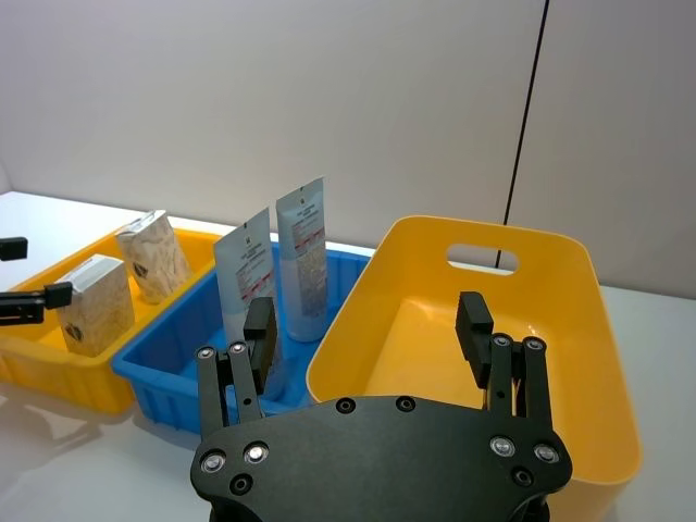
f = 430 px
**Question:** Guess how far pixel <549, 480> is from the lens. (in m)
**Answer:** roughly 0.101 meters

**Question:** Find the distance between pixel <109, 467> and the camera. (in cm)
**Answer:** roughly 34.8 centimeters

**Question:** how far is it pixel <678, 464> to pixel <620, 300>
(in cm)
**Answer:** roughly 24.2 centimeters

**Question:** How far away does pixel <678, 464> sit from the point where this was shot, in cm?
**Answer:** roughly 35.6 centimeters

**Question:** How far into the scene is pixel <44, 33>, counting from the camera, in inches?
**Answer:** roughly 26.4 inches

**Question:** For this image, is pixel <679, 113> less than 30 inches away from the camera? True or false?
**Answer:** true

